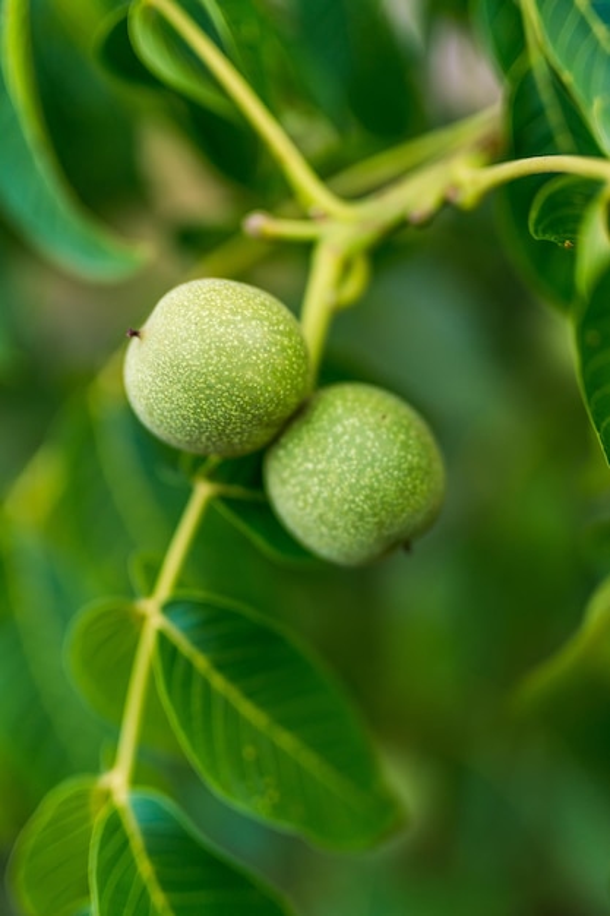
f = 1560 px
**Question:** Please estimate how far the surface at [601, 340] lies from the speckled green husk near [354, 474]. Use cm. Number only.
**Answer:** 6.2

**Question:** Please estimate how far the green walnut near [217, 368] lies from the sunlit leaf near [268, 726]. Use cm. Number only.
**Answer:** 9.8

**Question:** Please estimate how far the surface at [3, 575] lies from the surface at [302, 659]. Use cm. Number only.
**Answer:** 11.3

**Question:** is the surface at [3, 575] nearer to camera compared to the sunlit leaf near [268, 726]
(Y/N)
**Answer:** N

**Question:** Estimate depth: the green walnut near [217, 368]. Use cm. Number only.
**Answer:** 34.1

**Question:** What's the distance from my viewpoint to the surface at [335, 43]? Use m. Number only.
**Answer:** 0.455

